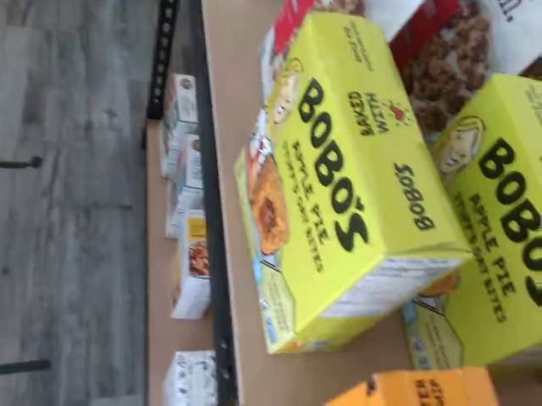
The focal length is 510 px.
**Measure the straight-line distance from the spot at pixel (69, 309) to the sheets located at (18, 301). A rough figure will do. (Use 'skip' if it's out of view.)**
skip

**Check which of the spot at pixel (344, 216) and the spot at pixel (97, 30) is farther from the camera.**
The spot at pixel (97, 30)

**Where in the image do you see a lime-green box, and how far from the camera (in mm)? (Use 'skip' if it's out of view.)**
(338, 178), 251 mm

**what is distance between the spot at pixel (505, 145) and the spot at pixel (163, 132)
A rough figure will do.**
920 mm

